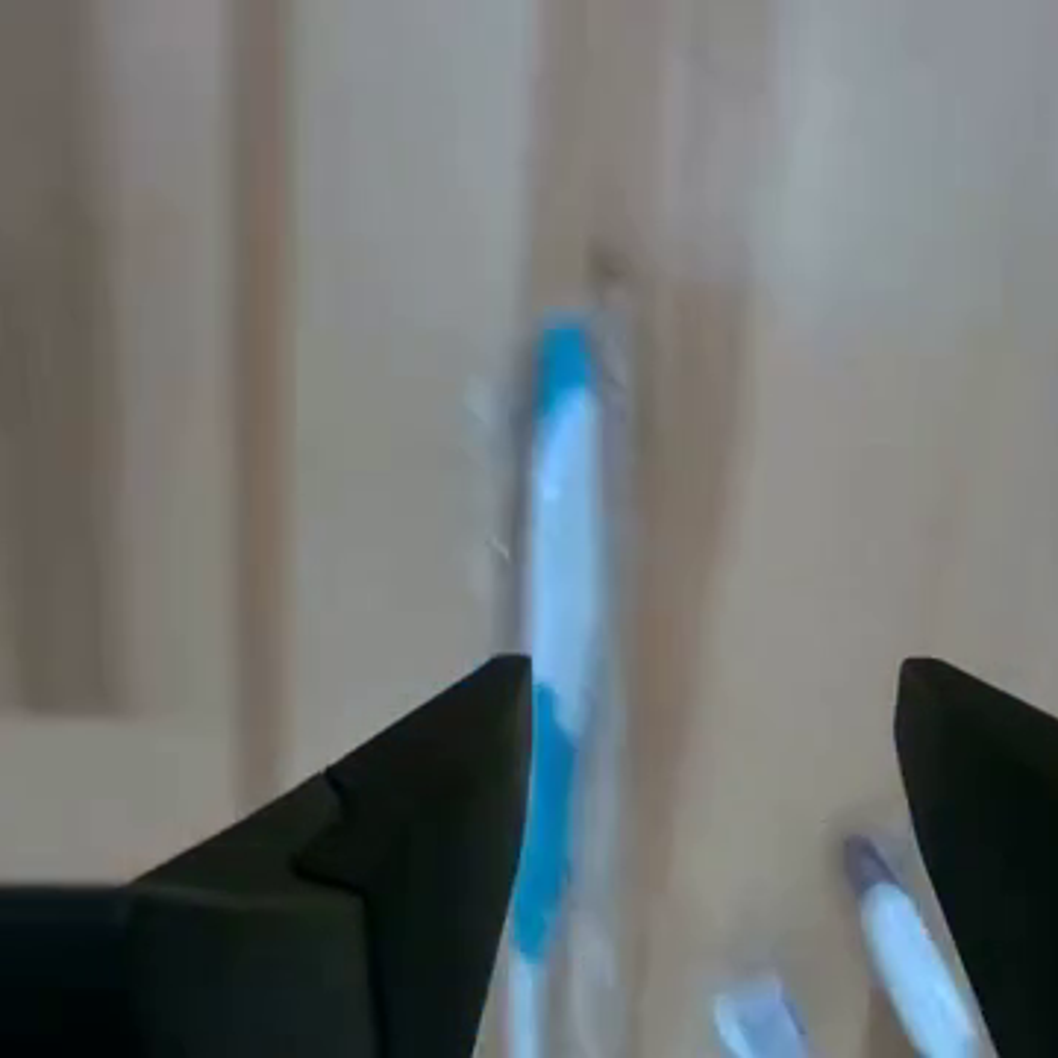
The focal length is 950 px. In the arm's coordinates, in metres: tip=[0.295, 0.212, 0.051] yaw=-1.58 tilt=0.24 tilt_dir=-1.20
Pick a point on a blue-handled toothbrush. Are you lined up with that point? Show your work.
Blue-handled toothbrush: at (556, 559)
Going straight down, the gripper lands at: (611, 549)
Gap right in the image: about -0.010 m
Gap up in the image: about 0.001 m
Image right, in the arm's axes = (cos(yaw), sin(yaw)) = (cos(-1.58), sin(-1.58)) = (-0.009, -1.000)
Image up, in the arm's axes = (-sin(yaw), cos(yaw)) = (1.000, -0.009)
Move = gap right * image right + gap up * image up = -0.010 * (-0.009, -1.000) + 0.001 * (1.000, -0.009) = (0.001, 0.010) m
New position = tip + move = (0.295, 0.212) + (0.001, 0.010) = (0.296, 0.222) m
Length of the move = sqrt(0.001^2 + 0.010^2) = 0.010 m
Lined up (within 0.02 m)? 0.010 < 0.02, so yes
